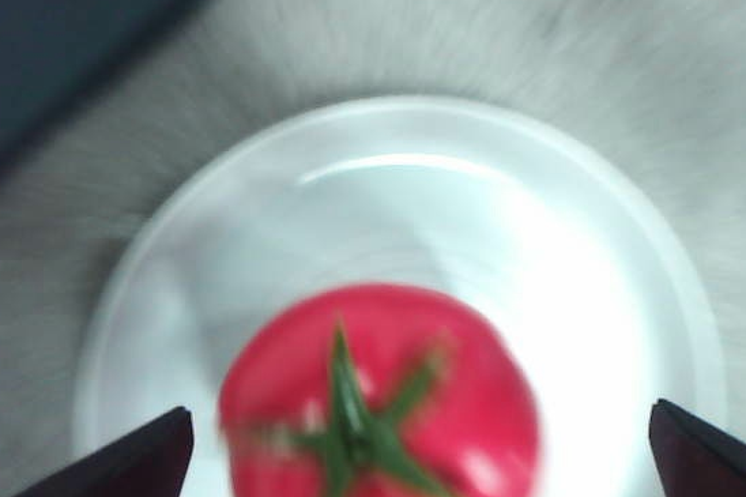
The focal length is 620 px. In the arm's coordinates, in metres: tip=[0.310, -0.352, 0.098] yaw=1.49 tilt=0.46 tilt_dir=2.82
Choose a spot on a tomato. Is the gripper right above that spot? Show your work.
Tomato: pixel (387, 433)
Where the gripper would land: (420, 409)
Gap right in the image ≈ -0.008 m
Gap up in the image ≈ -0.005 m
Image right, in the arm's axes = (cos(yaw), sin(yaw)) = (cos(1.49), sin(1.49)) = (0.081, 0.997)
Image up, in the arm's axes = (-sin(yaw), cos(yaw)) = (-0.997, 0.081)
Move = gap right × image right + gap up × image up = -0.008 × (0.081, 0.997) + (-0.005) × (-0.997, 0.081) = (0.004, -0.008) m
Goal = tip + move = (0.310, -0.352) + (0.004, -0.008) = (0.314, -0.360) m
Length of the move = √(0.004² + (-0.008)²) = 0.009 m
Lined up (within 0.02 m)? 0.009 < 0.02, so yes
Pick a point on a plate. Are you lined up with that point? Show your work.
Plate: pixel (591, 243)
Where the gripper would land: (420, 409)
Gap right in the image ≈ 0.061 m
Gap up in the image ≈ 0.045 m
Image right, in the arm's axes = (cos(yaw), sin(yaw)) = (cos(1.49), sin(1.49)) = (0.081, 0.997)
Image up, in the arm's axes = (-sin(yaw), cos(yaw)) = (-0.997, 0.081)
Move = gap right × image right + gap up × image up = 0.061 × (0.081, 0.997) + 0.045 × (-0.997, 0.081) = (-0.040, 0.064) m
Goal = tip + move = (0.310, -0.352) + (-0.040, 0.064) = (0.270, -0.288) m
Length of the move = √((-0.040)² + 0.064²) = 0.075 m
Lined up (within 0.02 m)? 0.075 ≥ 0.02, so no
